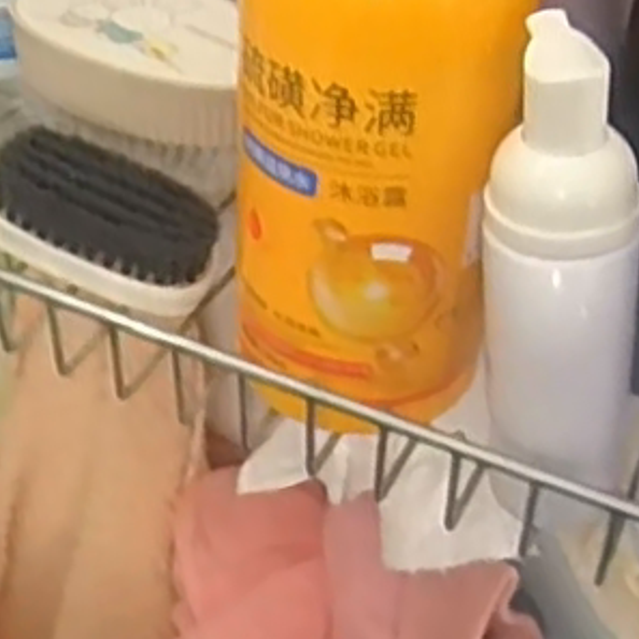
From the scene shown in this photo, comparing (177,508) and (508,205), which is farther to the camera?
(177,508)

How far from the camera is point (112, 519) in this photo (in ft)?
1.68

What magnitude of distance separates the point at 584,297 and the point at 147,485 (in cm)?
29.1

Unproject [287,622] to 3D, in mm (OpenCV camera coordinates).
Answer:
(-12, 117, 480)

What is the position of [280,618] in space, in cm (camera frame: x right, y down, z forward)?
(-1.5, 11.6, 47.9)

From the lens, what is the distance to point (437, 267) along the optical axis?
0.929ft

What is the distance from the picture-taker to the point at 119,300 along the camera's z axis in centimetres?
34.9

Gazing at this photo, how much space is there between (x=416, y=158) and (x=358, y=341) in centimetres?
5.3

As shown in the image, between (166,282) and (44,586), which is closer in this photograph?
(166,282)

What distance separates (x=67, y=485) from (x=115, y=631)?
0.227 feet

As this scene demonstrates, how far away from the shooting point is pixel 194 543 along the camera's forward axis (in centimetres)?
50.7

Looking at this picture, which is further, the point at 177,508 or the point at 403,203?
the point at 177,508

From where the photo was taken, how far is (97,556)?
519 millimetres

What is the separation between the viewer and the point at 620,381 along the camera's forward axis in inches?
10.88

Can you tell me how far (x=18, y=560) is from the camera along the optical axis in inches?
21.66

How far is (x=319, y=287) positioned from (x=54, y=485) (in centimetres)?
27.2

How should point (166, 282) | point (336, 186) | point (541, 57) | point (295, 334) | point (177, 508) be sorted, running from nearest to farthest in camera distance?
point (541, 57)
point (336, 186)
point (295, 334)
point (166, 282)
point (177, 508)

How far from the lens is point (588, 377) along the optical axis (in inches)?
10.65

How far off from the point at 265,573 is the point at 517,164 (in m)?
0.27

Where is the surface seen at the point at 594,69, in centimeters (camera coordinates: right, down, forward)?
(5.5, -5.0, 23.6)

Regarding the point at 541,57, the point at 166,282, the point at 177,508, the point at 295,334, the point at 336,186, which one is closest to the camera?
the point at 541,57

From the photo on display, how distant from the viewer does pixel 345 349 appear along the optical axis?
297 millimetres

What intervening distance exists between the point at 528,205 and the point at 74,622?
1.167ft
